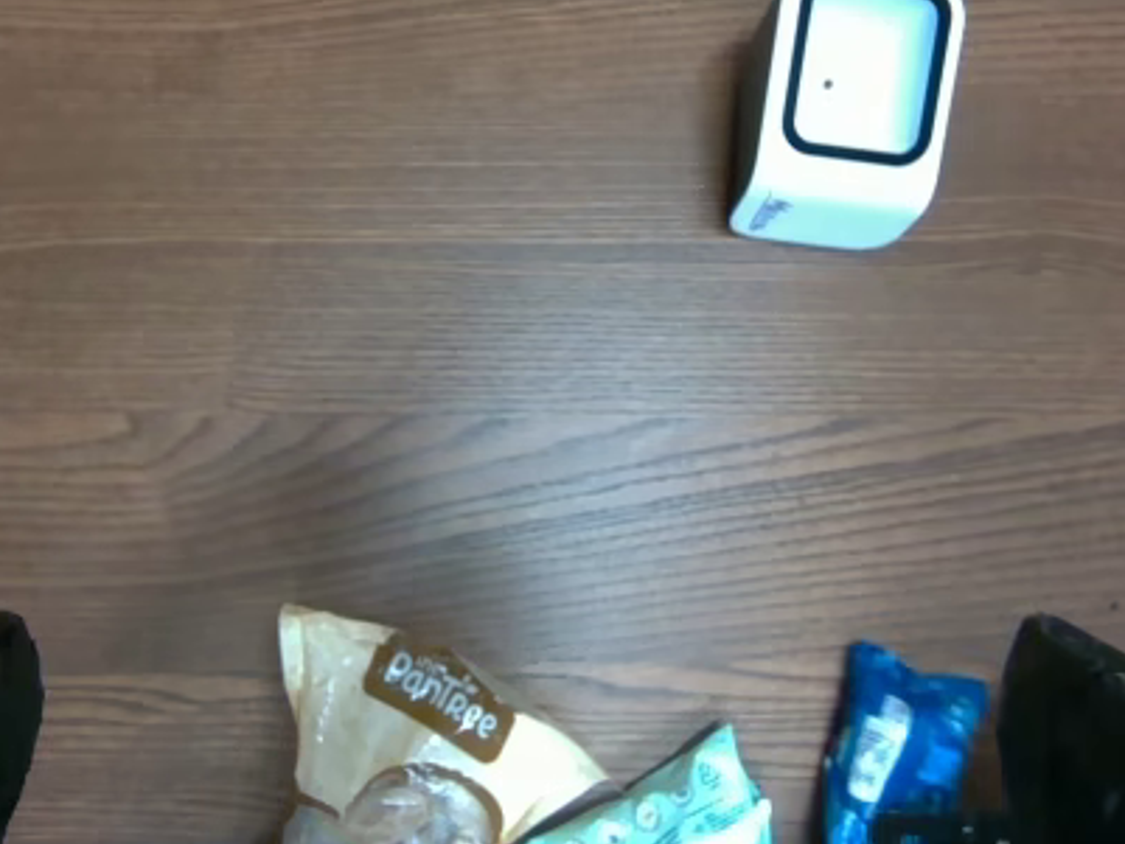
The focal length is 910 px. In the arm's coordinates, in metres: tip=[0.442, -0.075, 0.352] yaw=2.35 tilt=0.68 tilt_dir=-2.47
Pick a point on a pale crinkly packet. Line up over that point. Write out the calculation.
Pale crinkly packet: at (436, 766)
Going straight down, the gripper lands at: (435, 575)
Offset right in the image ≈ 0.002 m
Offset up in the image ≈ -0.078 m
Image right, in the arm's axes = (cos(yaw), sin(yaw)) = (cos(2.35), sin(2.35)) = (-0.703, 0.711)
Image up, in the arm's axes = (-sin(yaw), cos(yaw)) = (-0.711, -0.703)
Move = offset right × image right + offset up × image up = 0.002 × (-0.703, 0.711) + (-0.078) × (-0.711, -0.703) = (0.054, 0.056) m
Goal = tip + move = (0.442, -0.075) + (0.054, 0.056) = (0.496, -0.019) m
Length of the move = √(0.054² + 0.056²) = 0.078 m
Lined up before moving (within 0.02 m)? 0.078 ≥ 0.02, so no
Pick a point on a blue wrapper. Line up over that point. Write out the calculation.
Blue wrapper: at (899, 758)
Going straight down, the gripper lands at: (435, 575)
Offset right in the image ≈ 0.217 m
Offset up in the image ≈ -0.081 m
Image right, in the arm's axes = (cos(yaw), sin(yaw)) = (cos(2.35), sin(2.35)) = (-0.703, 0.711)
Image up, in the arm's axes = (-sin(yaw), cos(yaw)) = (-0.711, -0.703)
Move = offset right × image right + offset up × image up = 0.217 × (-0.703, 0.711) + (-0.081) × (-0.711, -0.703) = (-0.095, 0.211) m
Goal = tip + move = (0.442, -0.075) + (-0.095, 0.211) = (0.347, 0.136) m
Length of the move = √((-0.095)² + 0.211²) = 0.231 m
Lined up before moving (within 0.02 m)? 0.231 ≥ 0.02, so no
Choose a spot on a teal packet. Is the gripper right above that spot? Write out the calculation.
Teal packet: at (691, 806)
Going straight down, the gripper lands at: (435, 575)
Offset right in the image ≈ 0.116 m
Offset up in the image ≈ -0.099 m
Image right, in the arm's axes = (cos(yaw), sin(yaw)) = (cos(2.35), sin(2.35)) = (-0.703, 0.711)
Image up, in the arm's axes = (-sin(yaw), cos(yaw)) = (-0.711, -0.703)
Move = offset right × image right + offset up × image up = 0.116 × (-0.703, 0.711) + (-0.099) × (-0.711, -0.703) = (-0.011, 0.152) m
Goal = tip + move = (0.442, -0.075) + (-0.011, 0.152) = (0.431, 0.077) m
Length of the move = √((-0.011)² + 0.152²) = 0.152 m
Lined up (within 0.02 m)? 0.152 ≥ 0.02, so no
